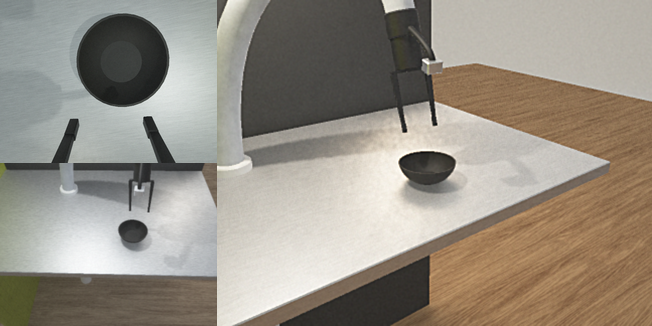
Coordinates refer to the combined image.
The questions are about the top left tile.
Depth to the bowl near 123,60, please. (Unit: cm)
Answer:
roughly 21.8 cm
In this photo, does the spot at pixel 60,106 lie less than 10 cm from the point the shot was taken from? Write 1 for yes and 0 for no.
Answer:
0
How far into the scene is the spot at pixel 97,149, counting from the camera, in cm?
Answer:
roughly 24.8 cm
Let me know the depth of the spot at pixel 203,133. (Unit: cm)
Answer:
roughly 23.4 cm
